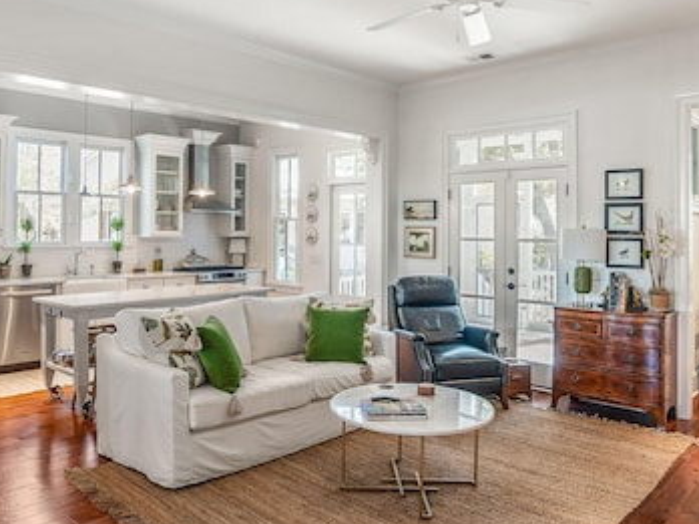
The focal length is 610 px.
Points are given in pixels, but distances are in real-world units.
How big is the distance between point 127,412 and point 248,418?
2.33ft

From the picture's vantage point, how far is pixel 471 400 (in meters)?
3.52

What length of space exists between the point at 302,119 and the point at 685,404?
12.6ft

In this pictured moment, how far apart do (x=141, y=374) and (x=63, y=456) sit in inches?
33.9

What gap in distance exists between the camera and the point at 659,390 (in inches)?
179

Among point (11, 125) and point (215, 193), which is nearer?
point (11, 125)

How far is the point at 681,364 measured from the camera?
15.8ft

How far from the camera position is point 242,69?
16.0 feet

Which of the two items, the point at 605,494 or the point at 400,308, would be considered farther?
the point at 400,308

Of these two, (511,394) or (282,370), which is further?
(511,394)

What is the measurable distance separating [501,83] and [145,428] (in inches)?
171

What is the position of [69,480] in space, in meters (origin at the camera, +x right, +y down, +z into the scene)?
(-1.56, 1.21, 3.37)

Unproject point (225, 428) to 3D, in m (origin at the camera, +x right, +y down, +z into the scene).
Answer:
(-0.70, 0.94, 3.45)

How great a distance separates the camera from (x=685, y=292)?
4818 millimetres

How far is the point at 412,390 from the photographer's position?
146 inches

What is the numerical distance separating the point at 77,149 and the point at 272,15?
3.63 meters

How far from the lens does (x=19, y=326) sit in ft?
19.4

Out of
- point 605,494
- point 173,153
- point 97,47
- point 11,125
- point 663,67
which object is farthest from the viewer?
point 173,153

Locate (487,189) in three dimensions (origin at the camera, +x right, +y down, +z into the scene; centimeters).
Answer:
(131, -70, 591)

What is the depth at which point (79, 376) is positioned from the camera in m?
4.55

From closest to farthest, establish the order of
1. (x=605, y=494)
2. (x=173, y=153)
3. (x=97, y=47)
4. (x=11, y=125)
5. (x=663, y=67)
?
(x=605, y=494) < (x=97, y=47) < (x=663, y=67) < (x=11, y=125) < (x=173, y=153)

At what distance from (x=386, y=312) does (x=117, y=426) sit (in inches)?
134

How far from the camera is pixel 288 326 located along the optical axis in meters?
4.50
